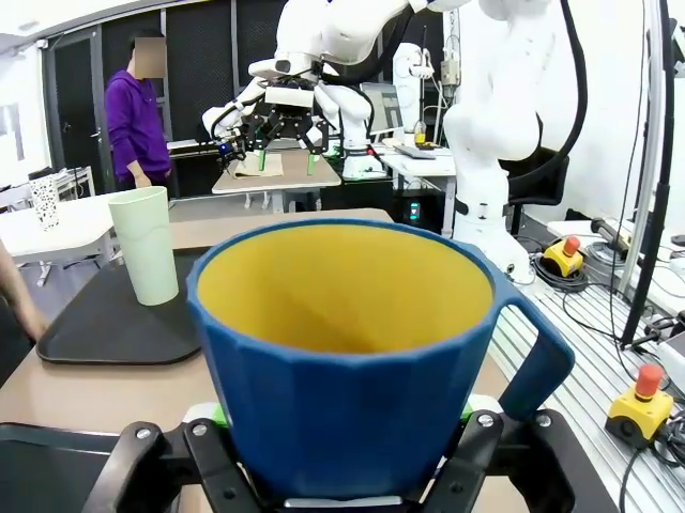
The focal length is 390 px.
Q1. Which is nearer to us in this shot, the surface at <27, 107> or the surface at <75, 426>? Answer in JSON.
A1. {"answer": "surface at <75, 426>"}

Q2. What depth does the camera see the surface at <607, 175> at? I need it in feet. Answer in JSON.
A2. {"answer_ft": 7.4}

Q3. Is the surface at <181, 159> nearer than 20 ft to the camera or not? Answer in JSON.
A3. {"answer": true}

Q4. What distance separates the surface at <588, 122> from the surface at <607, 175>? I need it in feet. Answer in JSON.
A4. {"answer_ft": 1.5}

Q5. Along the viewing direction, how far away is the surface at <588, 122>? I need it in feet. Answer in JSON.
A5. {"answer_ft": 7.8}

